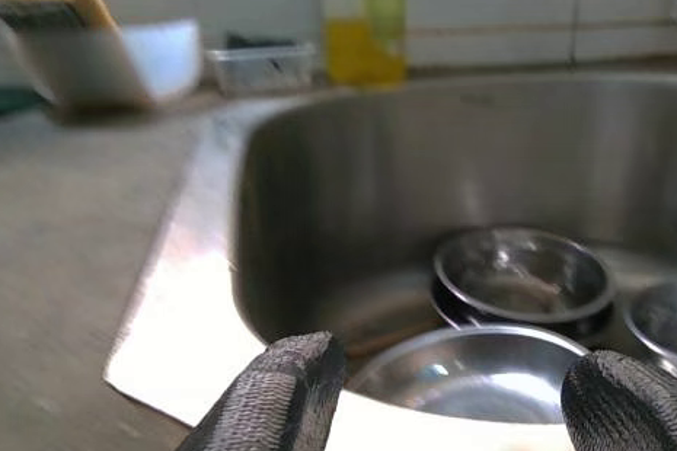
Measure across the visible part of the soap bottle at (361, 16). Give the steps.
Actual size: about 6.8 cm
Endpoints: (323, 16), (405, 16)
Size in the image = 405 - 323 = 82 px
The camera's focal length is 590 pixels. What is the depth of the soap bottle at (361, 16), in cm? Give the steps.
Depth = focal length * actual size / size in the image = 590 * 6.8 / 82 = 48.9 cm
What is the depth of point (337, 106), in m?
0.488
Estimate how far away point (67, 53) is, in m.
0.404
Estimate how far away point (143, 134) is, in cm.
37.7
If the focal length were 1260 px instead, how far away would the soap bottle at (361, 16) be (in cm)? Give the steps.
Depth = focal length * actual size / size in the image = 1260 * 6.8 / 82 = 104.5 cm
